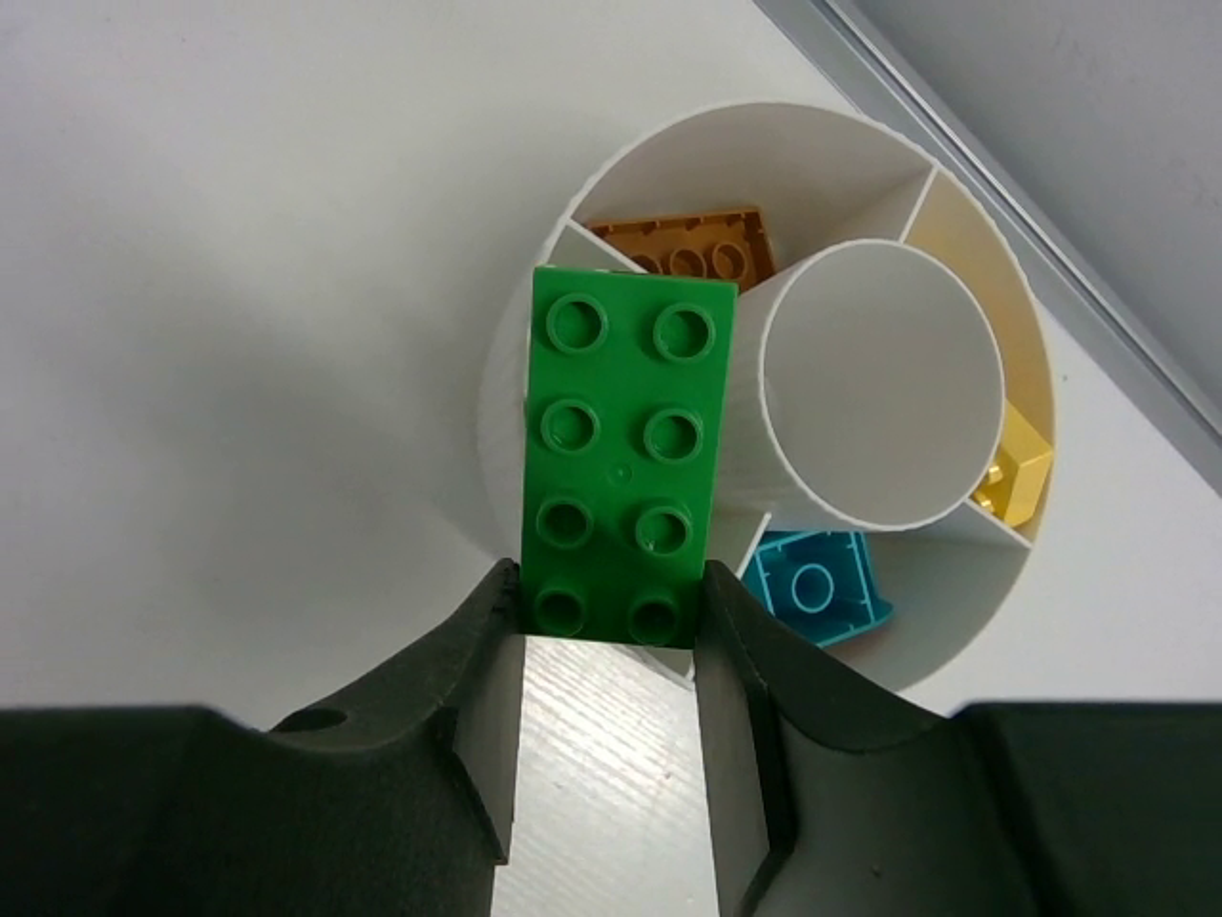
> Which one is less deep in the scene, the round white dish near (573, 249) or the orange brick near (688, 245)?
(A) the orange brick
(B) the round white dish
(B) the round white dish
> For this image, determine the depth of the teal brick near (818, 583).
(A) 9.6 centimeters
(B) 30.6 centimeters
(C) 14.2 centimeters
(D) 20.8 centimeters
(D) 20.8 centimeters
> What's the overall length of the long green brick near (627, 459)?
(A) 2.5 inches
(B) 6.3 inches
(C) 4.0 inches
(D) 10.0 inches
(A) 2.5 inches
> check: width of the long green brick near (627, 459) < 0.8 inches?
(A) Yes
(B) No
(B) No
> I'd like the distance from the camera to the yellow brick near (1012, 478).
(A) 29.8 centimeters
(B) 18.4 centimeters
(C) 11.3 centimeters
(B) 18.4 centimeters
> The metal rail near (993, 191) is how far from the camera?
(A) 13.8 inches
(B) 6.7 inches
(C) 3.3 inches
(A) 13.8 inches
